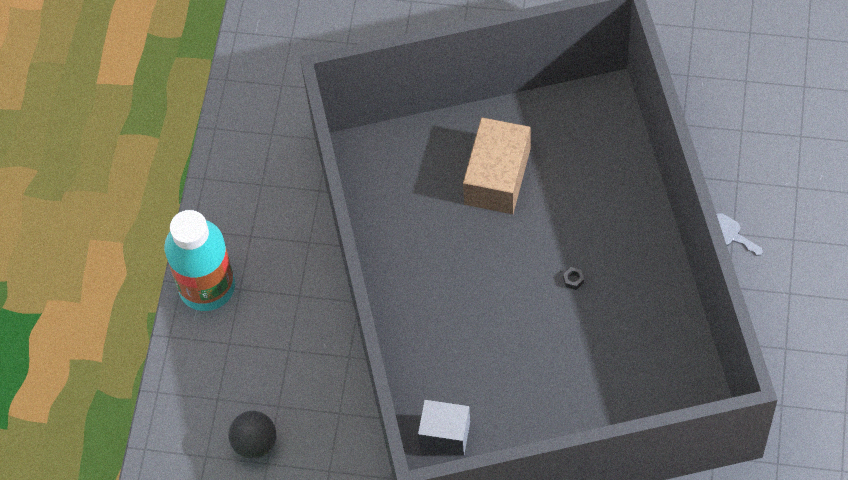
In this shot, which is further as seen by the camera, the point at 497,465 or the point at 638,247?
the point at 638,247

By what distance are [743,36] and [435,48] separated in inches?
11.99

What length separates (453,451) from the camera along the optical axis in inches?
68.13

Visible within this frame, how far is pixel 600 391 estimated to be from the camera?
1.756 meters

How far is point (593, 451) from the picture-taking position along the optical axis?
5.341 ft

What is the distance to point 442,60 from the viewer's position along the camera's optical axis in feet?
5.976

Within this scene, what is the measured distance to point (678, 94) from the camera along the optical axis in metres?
1.890

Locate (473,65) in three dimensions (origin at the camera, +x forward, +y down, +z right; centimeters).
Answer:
(184.0, -15.3, 4.3)

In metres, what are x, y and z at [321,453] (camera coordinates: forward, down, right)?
(1.745, 0.178, -0.085)

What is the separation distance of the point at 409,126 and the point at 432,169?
49 mm

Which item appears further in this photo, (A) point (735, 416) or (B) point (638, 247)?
(B) point (638, 247)

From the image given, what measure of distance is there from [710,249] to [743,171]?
172 mm

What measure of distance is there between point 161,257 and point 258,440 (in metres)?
1.093

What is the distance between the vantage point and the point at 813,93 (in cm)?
188.4

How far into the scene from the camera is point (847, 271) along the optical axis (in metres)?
1.800

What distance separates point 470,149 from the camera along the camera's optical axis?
1.870 metres

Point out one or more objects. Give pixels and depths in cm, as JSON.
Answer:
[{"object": "bottle", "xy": [199, 262], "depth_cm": 174.0}, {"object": "nut", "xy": [570, 273], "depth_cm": 180.3}]
